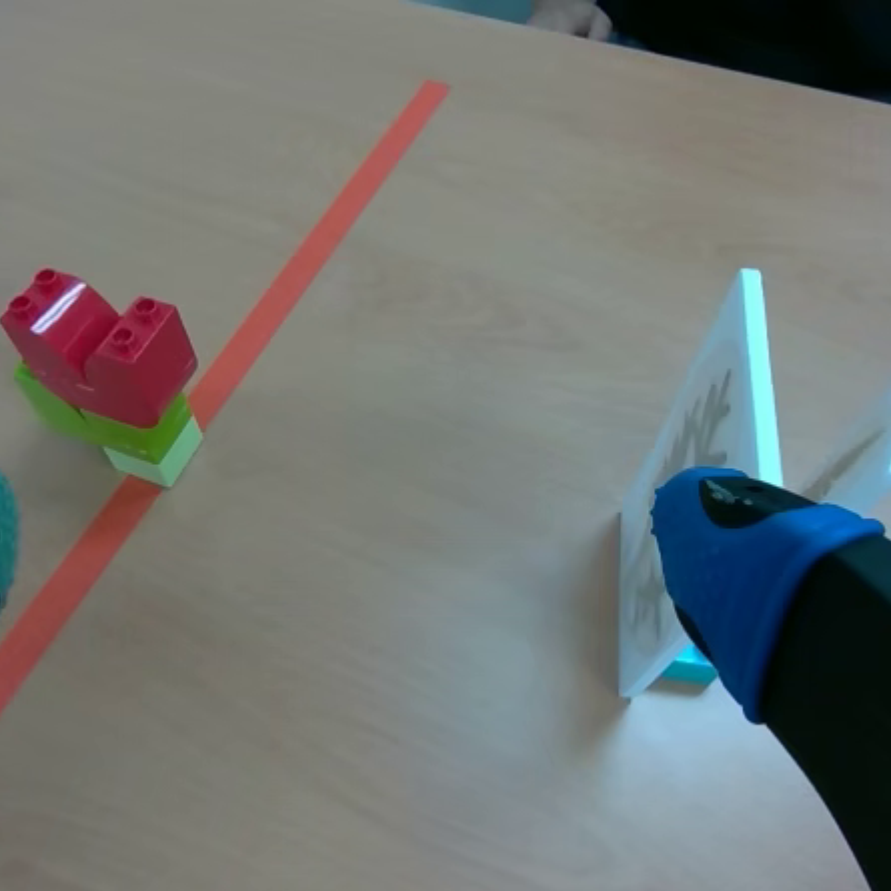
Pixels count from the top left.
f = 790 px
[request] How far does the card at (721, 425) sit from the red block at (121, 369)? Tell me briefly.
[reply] It comes to 216 millimeters.
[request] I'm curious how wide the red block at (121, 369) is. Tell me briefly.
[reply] It measures about 45 millimeters.
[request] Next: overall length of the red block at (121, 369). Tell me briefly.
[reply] It comes to about 75 millimeters.
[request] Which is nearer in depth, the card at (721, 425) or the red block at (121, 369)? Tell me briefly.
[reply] The card is closer.
